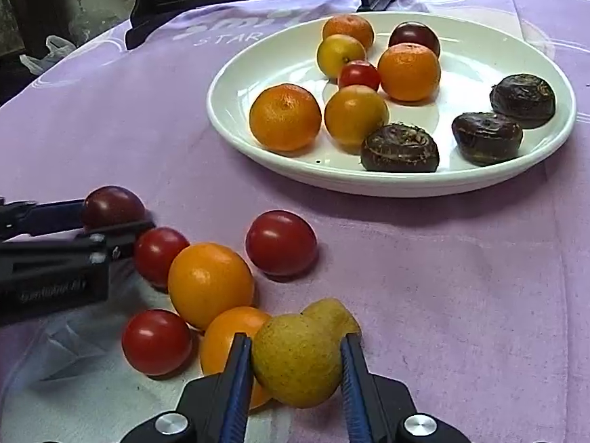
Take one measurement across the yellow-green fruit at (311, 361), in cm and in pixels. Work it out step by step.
Physical size ≈ 2.6 cm
Opposite edges: (294, 313), (325, 400)
Size in the image = √((325 - 294)² + (400 - 313)²) = 92 px
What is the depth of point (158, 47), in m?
0.46
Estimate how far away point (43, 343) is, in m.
0.19
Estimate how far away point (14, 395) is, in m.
0.17
